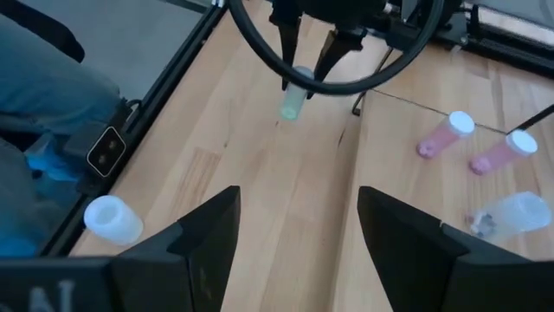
What's the actual width across the pink bottle at pixel 456,126? No need to be exact. Answer: 1 inch
